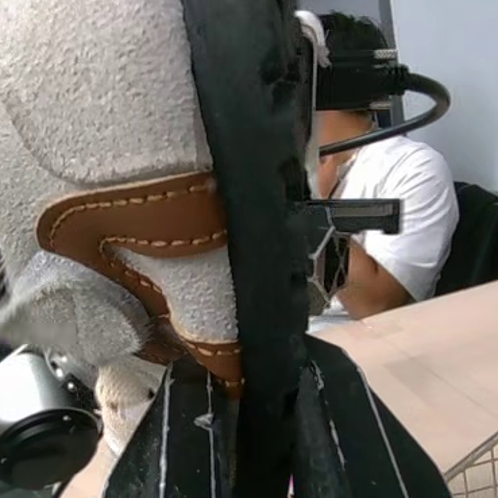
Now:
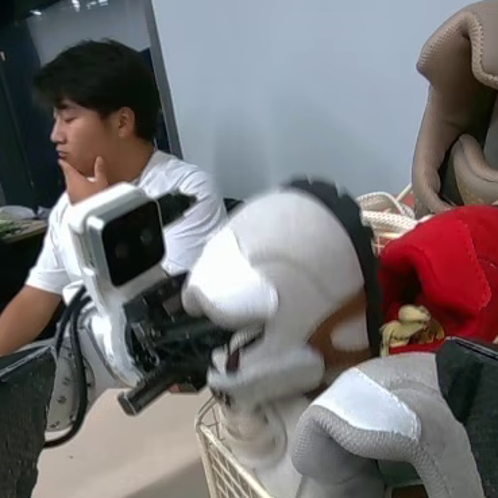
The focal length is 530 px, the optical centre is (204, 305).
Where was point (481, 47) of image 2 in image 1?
out of view
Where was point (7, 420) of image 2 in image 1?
on the gripper
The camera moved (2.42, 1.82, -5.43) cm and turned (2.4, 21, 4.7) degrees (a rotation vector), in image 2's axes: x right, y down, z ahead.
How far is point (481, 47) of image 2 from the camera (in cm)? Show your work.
Match in image 1: out of view, so can't triangulate
Depth by eye ≈ 20.1 cm
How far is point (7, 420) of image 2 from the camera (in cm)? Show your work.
Match in image 1: it moves with the camera, so can't triangulate
Depth by eye ≈ 7.8 cm
